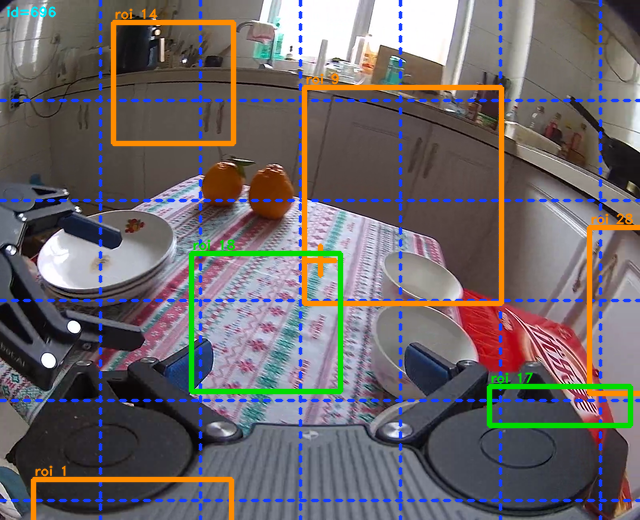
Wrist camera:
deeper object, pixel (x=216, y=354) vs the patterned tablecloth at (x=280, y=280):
The patterned tablecloth at (x=280, y=280)
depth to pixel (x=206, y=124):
107.4cm
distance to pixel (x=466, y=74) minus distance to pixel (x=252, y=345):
86.2cm
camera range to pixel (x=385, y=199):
112.9cm
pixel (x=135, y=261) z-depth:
34.2cm
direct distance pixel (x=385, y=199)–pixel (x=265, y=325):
95.6cm
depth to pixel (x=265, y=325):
31.1cm
